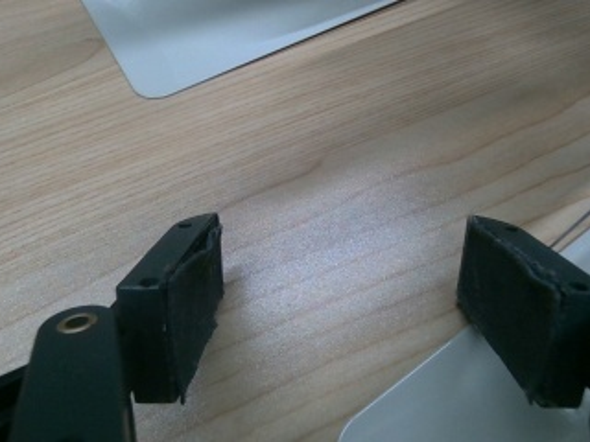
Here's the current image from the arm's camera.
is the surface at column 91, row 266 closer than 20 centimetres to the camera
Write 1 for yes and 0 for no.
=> 1
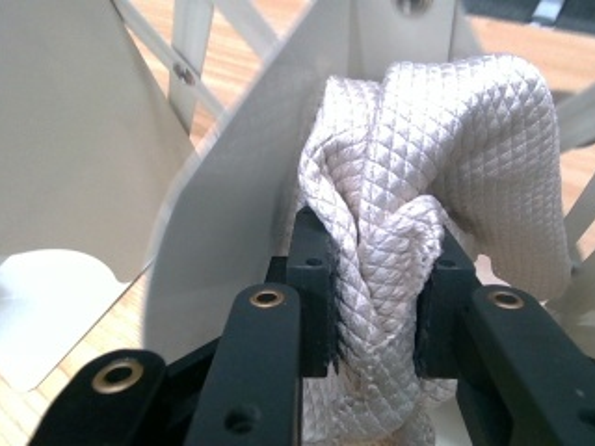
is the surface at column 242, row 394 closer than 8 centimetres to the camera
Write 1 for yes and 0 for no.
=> 1
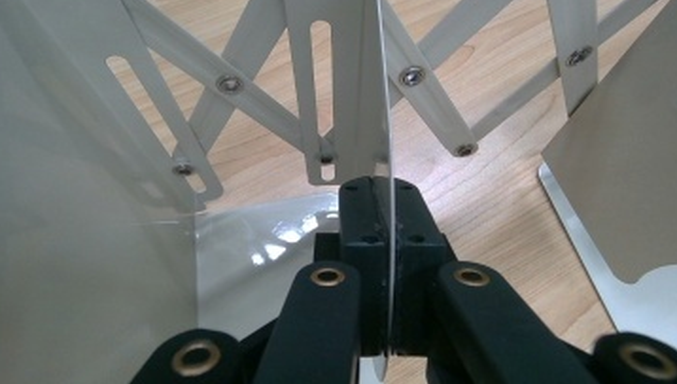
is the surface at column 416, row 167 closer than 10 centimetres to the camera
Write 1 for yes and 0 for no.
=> 0
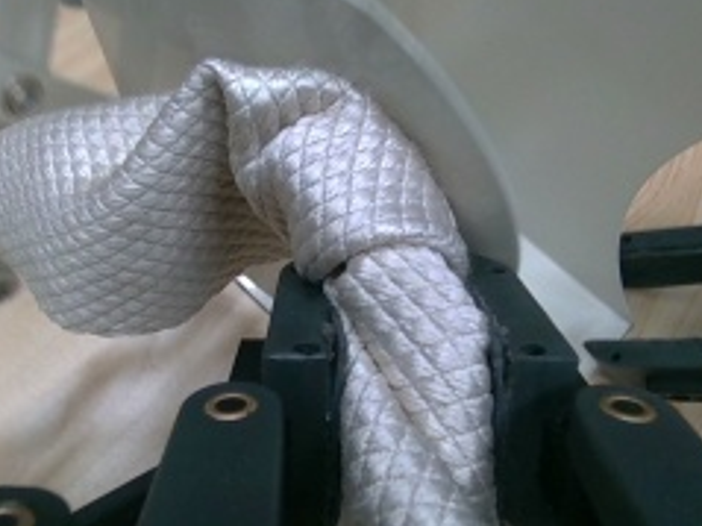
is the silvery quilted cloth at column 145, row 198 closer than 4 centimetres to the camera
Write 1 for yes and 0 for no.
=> 0
